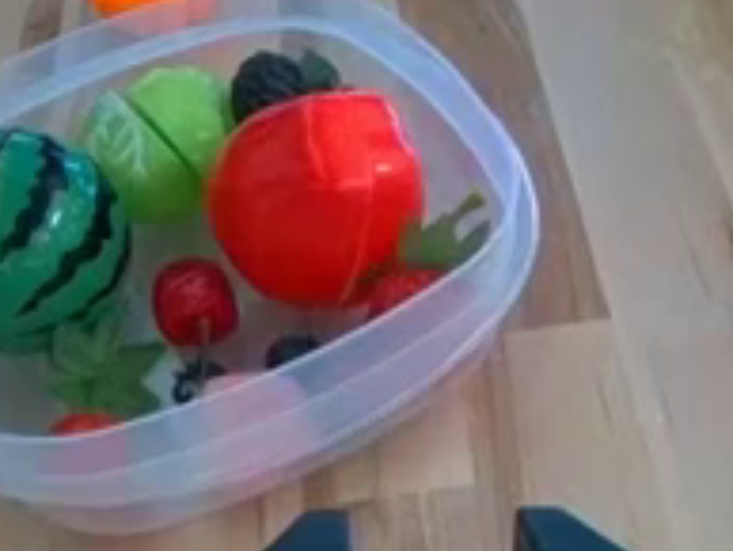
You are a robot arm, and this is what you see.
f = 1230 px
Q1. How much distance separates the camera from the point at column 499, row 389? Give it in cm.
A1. 32.0

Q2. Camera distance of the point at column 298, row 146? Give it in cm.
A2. 30.9

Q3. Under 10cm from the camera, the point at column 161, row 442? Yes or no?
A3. No

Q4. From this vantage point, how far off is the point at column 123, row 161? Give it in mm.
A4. 328

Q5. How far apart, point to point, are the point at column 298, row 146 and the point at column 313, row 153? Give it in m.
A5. 0.005

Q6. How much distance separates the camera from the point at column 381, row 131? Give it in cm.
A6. 31.4

